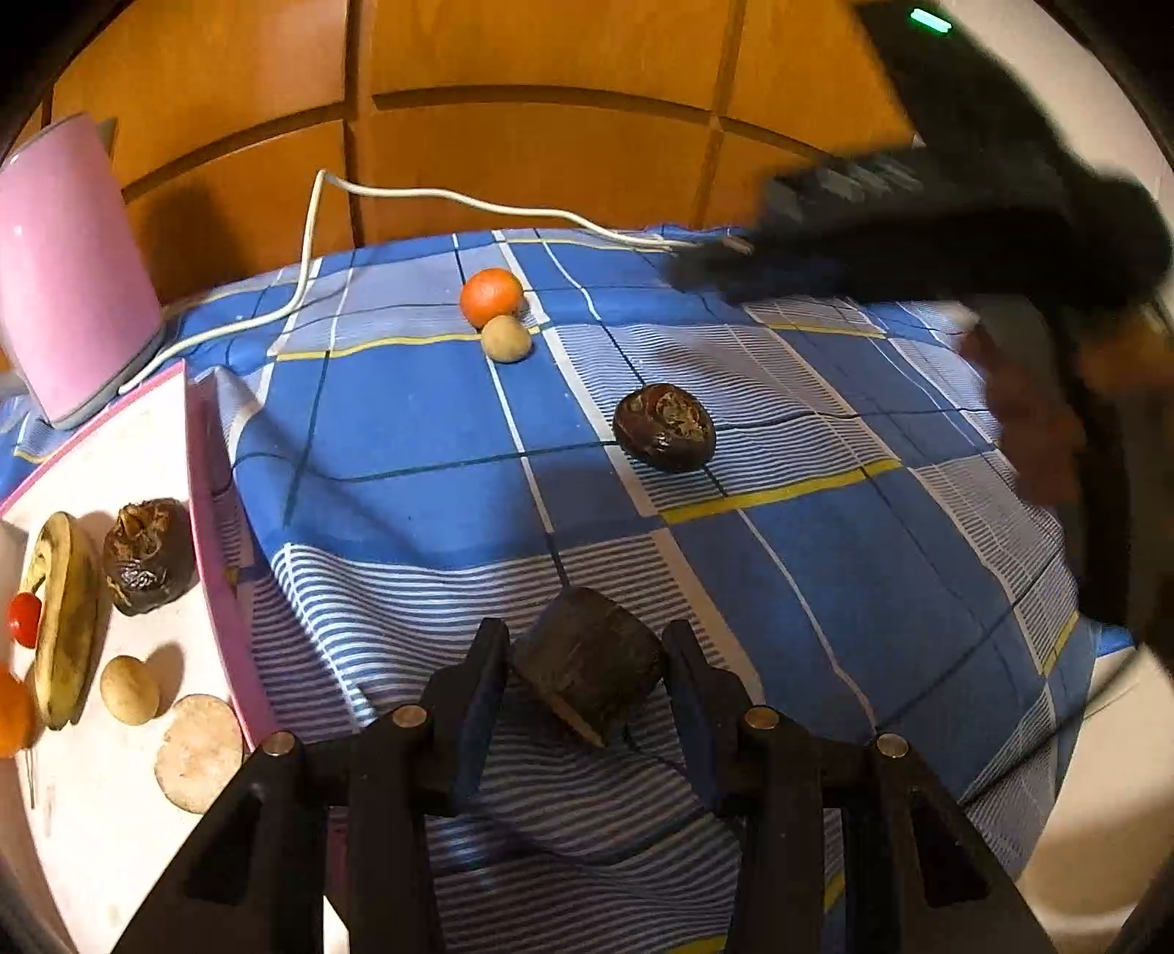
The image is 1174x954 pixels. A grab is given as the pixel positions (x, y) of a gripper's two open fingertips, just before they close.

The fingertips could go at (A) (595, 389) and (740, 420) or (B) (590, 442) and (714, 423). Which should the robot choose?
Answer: B

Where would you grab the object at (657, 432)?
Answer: [[589, 417], [734, 463]]

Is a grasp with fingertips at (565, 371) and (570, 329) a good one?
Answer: No

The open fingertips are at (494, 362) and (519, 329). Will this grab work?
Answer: Yes

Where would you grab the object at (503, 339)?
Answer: [[471, 372], [536, 322]]

